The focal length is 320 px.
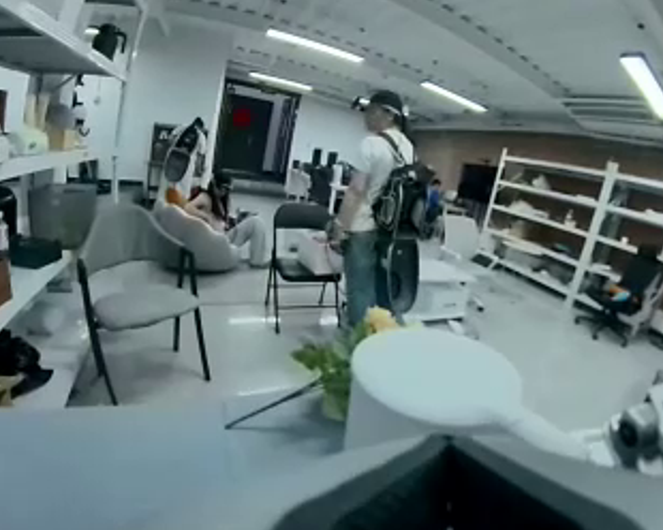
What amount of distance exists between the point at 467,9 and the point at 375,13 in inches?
42.48

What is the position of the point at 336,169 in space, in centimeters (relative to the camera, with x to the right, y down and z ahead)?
(4.6, -146.4, 499.3)

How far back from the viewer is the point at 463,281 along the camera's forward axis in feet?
8.282

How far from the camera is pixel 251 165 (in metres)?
5.705

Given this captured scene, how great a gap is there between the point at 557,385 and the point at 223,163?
5.736 meters

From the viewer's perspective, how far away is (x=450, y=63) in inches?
149.71

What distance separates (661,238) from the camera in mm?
2550

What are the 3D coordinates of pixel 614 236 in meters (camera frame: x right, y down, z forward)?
(3.639, -0.439, 3.147)

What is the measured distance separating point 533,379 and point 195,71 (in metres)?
5.826

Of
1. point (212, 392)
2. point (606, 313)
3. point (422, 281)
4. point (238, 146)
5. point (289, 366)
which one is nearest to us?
point (212, 392)

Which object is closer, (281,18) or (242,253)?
(242,253)

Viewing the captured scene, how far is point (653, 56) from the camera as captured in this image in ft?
5.390

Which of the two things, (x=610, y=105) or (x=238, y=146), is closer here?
(x=610, y=105)

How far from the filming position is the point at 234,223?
3.235 meters

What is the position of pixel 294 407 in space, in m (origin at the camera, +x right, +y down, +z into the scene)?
(-0.064, 0.214, 0.482)

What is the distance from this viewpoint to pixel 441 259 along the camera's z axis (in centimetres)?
303.1

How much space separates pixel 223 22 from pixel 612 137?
17.779 ft

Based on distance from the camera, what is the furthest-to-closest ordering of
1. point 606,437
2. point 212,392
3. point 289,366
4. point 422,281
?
1. point 422,281
2. point 289,366
3. point 212,392
4. point 606,437

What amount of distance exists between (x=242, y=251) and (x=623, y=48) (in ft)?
13.493

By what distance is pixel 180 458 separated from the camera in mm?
383

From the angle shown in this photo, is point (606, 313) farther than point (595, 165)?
No

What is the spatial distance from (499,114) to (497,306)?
11.919 ft

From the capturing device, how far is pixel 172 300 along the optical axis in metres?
1.484
